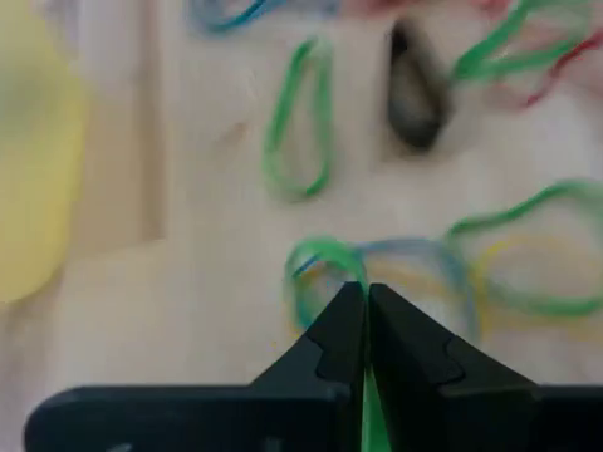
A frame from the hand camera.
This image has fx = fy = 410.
distance from camera to the point at (127,278)? In mm, please.
=> 161 mm
Say the depth of the point at (177,324). In mm, please.
=> 152 mm
What is the Euclidean distance between the point at (462,308) and the point at (185,338)? In mm, please.
=> 100 mm
How far away does the point at (185,338) sit from the point where this was shot? In mm, please.
=> 149 mm
Give me the depth of the point at (462,308). In mm, please.
=> 139 mm
Measure how far the point at (127,278) and the point at (177,324) are from each other. In mm, please.
=> 29 mm
Is distance camera to the point at (466,199) smaller than 300 mm? True or false?
=> true
What is the Euclidean distance between the point at (165,175) and the point at (466,199)? In mm, please.
=> 125 mm
